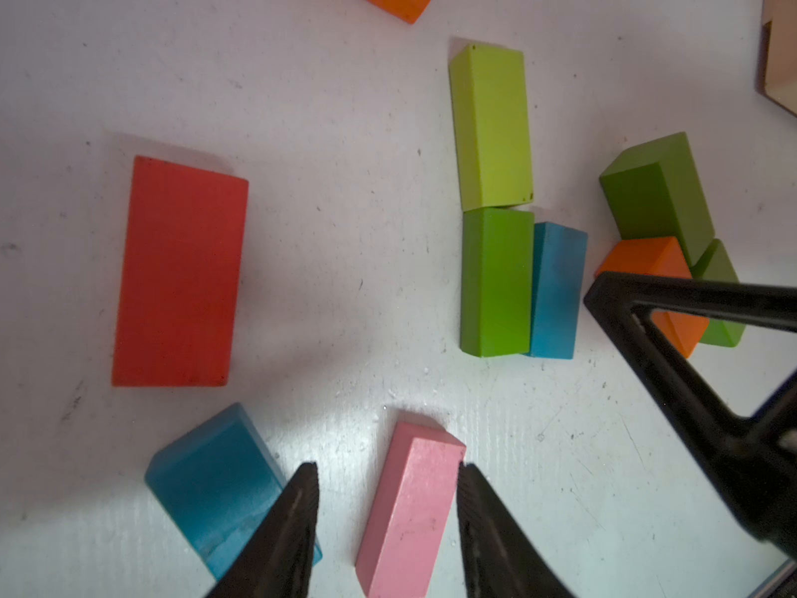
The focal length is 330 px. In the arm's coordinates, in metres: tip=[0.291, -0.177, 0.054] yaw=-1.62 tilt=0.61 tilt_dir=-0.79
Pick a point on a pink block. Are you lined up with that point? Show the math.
Pink block: at (414, 507)
Spot straight below the gripper: (339, 425)
Offset right in the image ≈ 0.027 m
Offset up in the image ≈ -0.031 m
Image right, in the arm's axes = (cos(yaw), sin(yaw)) = (cos(-1.62), sin(-1.62)) = (-0.049, -0.999)
Image up, in the arm's axes = (-sin(yaw), cos(yaw)) = (0.999, -0.049)
Move = offset right · image right + offset up · image up = 0.027 · (-0.049, -0.999) + (-0.031) · (0.999, -0.049) = (-0.032, -0.025) m
Goal = tip + move = (0.291, -0.177) + (-0.032, -0.025) = (0.259, -0.202) m
Length of the move = √((-0.032)² + (-0.025)²) = 0.041 m
Lined up (within 0.02 m)? 0.041 ≥ 0.02, so no
